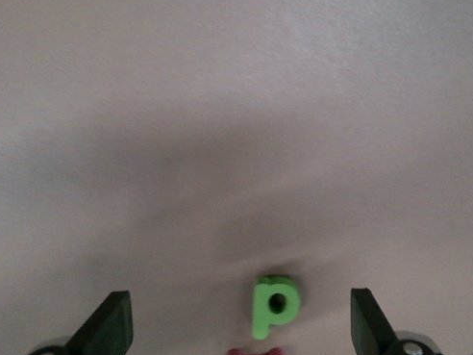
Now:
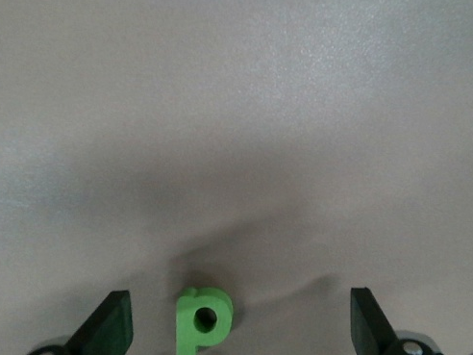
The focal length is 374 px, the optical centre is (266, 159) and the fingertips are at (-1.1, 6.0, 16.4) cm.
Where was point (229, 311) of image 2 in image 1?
[297, 296]
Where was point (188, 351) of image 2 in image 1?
[262, 328]
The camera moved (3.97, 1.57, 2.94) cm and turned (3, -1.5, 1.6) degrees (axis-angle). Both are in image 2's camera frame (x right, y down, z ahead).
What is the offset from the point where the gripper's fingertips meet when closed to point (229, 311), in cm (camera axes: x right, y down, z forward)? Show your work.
Same point in image 1: (297, 296)
Lens distortion: small
With the camera's turn undone = (297, 296) rotated by (-3, 1.5, -1.6) degrees = (312, 318)
Disparity in x = 312 - 229 = 83 px
Pixels from centre = 312 - 266 = 46 px
Depth = (focal length × move right - pixels from centre × move ahead) / disparity = (374 × 3.97 - 46 × 2.94) / 83 = (1484.78 - 135.24) / 83 = 1349.54 / 83 = 16.3 cm
Right of the camera = (x - centre x) × depth / focal length = (229 - 266) × 16.3 / 374 = -1.6 cm
Down from the camera = (y - centre y) × depth / focal length = (311 - 159) × 16.3 / 374 = 6.6 cm
From the fingertips = (right, down, depth) - fingertips = (-1.6, 6.6, 16.3) - (-1.1, 6.0, 16.4) = (-0.5, 0.6, -0.1) cm
Is that point where the fingertips would close? yes
